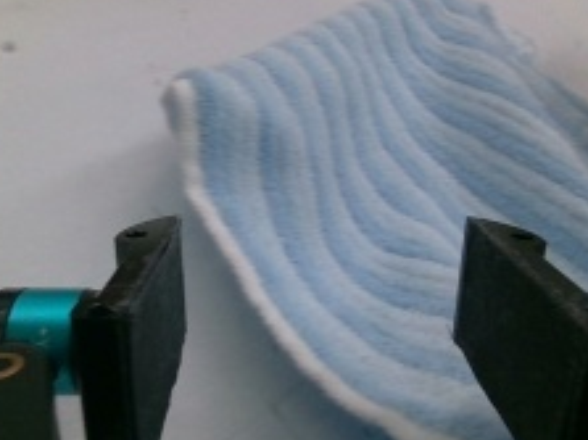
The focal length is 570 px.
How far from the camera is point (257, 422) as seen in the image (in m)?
0.139

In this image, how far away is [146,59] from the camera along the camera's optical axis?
0.235 metres

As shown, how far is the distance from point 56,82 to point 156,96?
0.121ft

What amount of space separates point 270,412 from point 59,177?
0.099 metres

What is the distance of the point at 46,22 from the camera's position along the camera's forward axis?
0.236m

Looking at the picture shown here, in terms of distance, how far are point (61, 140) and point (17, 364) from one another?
0.139 meters

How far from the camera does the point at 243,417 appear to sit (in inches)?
5.46

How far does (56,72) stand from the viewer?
21.5cm

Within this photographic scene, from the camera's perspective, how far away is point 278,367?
150 mm

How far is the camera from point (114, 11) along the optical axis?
255 mm

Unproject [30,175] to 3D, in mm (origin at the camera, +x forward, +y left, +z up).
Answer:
(175, 82, 14)

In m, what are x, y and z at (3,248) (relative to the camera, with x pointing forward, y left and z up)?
(0.154, 0.080, -0.008)

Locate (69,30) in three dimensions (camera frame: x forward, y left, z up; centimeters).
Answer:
(23.7, 9.4, 7.9)

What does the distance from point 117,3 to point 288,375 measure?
0.196m

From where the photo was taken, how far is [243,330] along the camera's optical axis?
0.156 metres

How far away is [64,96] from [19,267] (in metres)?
0.081

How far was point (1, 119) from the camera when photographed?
7.44 inches

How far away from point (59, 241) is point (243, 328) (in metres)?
0.059
